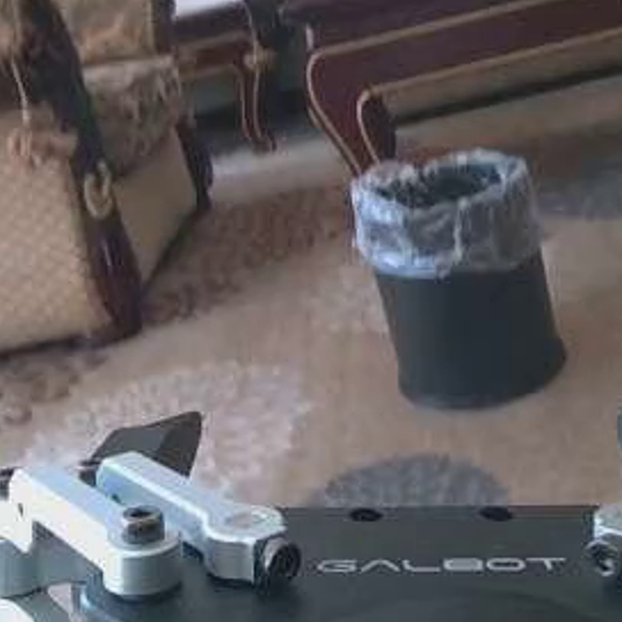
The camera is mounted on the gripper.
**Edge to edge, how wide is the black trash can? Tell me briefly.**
Probably around 7.9 inches.

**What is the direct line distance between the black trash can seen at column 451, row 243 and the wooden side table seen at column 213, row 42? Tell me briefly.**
Just about 80.6 inches.

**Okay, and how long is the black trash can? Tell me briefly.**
13.5 inches, roughly.

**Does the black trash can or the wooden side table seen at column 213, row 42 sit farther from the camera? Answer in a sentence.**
The wooden side table is further away.

